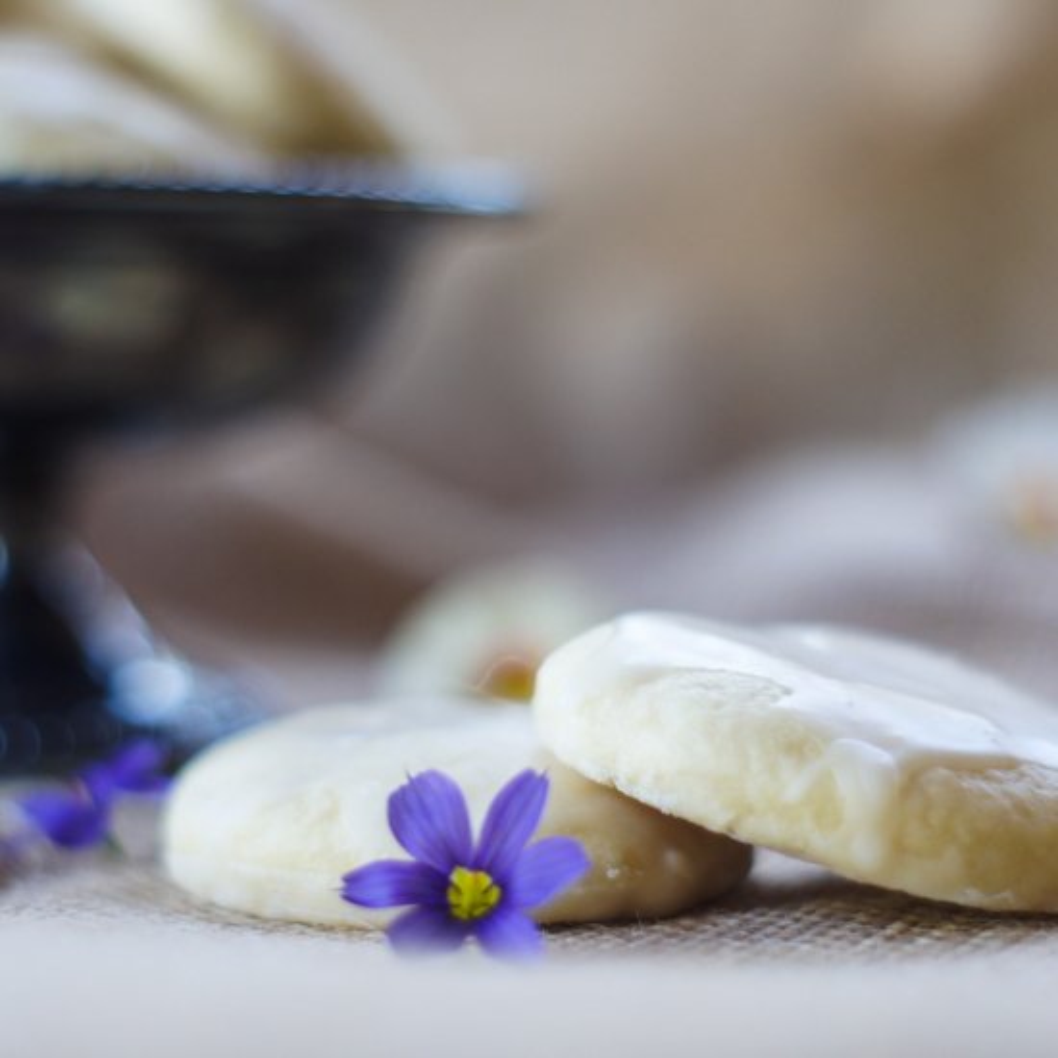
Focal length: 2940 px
| the glazed sugar cookie at x=337, y=814 major axis length | 5.3 cm |
| the purple flower at x=468, y=868 span across | 2.1 cm |
| the glazed sugar cookie at x=337, y=814 depth | 26.6 cm |
